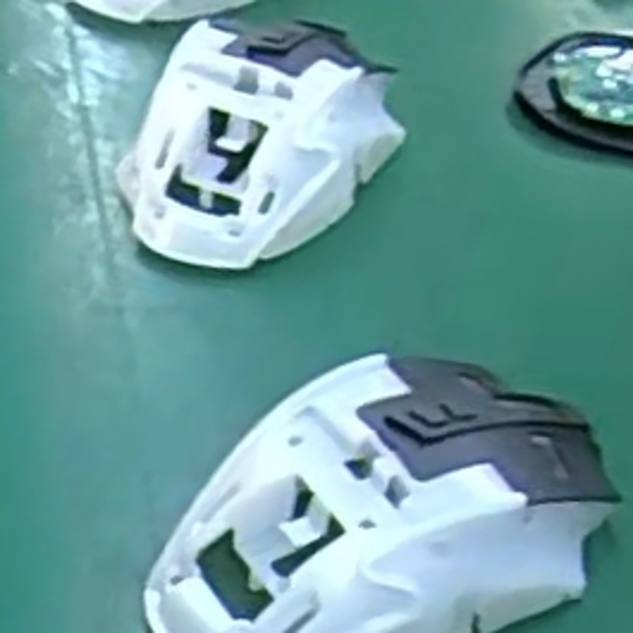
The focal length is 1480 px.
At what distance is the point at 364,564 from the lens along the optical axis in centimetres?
31.1

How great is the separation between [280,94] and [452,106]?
0.263 ft

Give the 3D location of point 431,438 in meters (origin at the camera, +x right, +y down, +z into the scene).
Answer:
(0.026, 0.027, 0.332)

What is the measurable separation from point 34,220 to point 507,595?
0.653ft

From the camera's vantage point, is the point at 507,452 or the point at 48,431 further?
the point at 48,431

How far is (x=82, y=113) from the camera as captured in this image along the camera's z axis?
1.593 ft

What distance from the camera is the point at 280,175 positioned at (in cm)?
42.8

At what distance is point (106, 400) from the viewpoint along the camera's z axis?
0.39 meters

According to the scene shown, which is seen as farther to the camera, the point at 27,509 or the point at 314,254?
the point at 314,254

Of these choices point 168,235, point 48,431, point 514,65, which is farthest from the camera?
point 514,65

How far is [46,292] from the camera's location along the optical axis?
0.42 meters

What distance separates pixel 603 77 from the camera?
51.0 cm

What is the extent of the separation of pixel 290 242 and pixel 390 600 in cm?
15.1

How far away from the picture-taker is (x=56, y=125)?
48.4 cm

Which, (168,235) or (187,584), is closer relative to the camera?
(187,584)

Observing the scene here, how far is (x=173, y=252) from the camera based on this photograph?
16.86 inches

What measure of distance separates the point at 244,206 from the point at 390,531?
0.14m

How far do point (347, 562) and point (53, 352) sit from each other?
132mm

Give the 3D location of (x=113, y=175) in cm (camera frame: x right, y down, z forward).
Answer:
(-6.2, -4.2, 45.3)

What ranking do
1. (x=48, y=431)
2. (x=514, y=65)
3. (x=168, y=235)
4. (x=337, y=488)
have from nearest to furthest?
(x=337, y=488)
(x=48, y=431)
(x=168, y=235)
(x=514, y=65)

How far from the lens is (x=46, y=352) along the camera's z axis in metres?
0.41

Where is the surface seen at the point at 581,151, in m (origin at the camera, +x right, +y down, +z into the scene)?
(0.086, -0.053, 0.488)

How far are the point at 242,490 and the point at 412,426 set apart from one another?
0.04 meters
